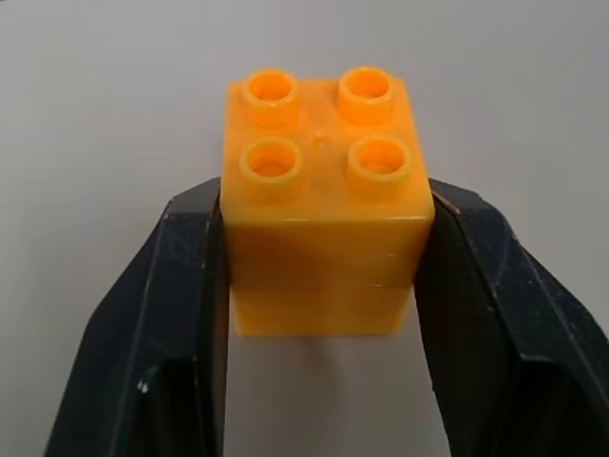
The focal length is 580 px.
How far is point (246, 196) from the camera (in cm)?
8.4
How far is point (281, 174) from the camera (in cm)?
8.8
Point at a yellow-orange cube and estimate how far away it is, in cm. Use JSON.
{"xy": [326, 199], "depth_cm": 8.4}
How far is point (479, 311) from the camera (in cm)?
6.7
